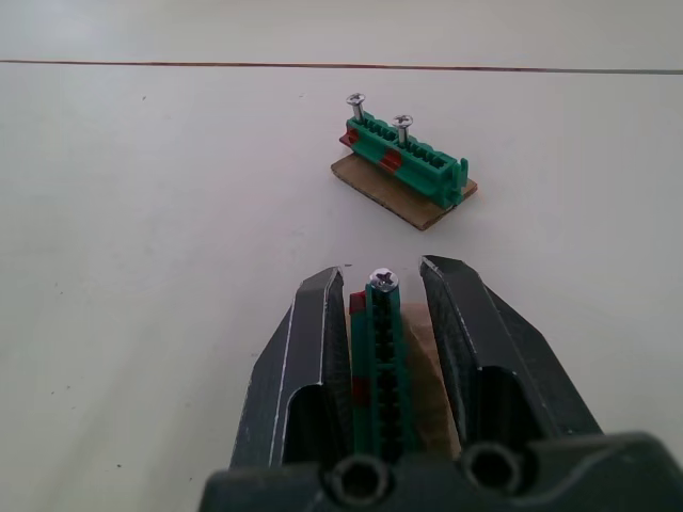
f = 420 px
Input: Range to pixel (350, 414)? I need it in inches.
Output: 3.2 in
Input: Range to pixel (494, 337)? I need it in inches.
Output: 2.7 in
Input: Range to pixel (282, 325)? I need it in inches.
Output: 3.2 in
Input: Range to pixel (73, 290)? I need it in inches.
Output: 5.1 in
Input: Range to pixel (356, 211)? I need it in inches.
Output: 5.4 in
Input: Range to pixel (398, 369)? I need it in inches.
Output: 3.5 in
